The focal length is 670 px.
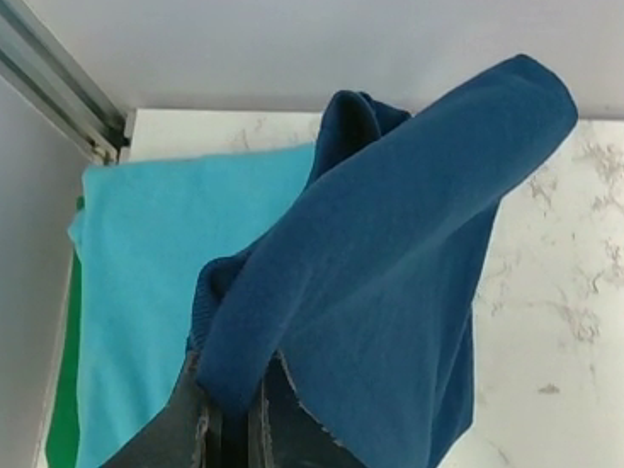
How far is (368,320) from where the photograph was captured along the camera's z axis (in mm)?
196

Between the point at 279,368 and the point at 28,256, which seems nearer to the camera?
the point at 279,368

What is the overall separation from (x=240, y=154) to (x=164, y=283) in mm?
94

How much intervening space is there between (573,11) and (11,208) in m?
0.351

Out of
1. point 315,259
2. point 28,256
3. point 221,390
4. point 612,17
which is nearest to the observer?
point 221,390

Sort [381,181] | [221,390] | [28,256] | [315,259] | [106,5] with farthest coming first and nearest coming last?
[28,256] > [106,5] > [381,181] > [315,259] > [221,390]

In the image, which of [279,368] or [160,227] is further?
[160,227]

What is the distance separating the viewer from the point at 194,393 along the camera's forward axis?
11.0 centimetres

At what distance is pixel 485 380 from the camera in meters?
0.404

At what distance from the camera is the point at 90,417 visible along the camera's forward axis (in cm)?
37.0

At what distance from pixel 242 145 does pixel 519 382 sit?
23.6cm

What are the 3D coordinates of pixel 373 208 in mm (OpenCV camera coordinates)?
(14, -6, 162)

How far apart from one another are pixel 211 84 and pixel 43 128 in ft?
0.405

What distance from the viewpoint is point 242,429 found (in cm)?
9.5

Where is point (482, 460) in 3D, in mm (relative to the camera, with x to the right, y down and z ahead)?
(99, 132, 391)

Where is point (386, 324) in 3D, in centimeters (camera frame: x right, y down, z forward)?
(2.3, 2.8, 20.9)

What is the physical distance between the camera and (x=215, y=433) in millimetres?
93

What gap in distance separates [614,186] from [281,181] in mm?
205

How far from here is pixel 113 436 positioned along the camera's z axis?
366mm

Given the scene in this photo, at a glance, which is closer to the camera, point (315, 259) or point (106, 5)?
point (315, 259)

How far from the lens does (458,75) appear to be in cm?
42.2

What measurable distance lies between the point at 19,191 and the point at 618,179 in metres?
0.384

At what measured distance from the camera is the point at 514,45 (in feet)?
1.271
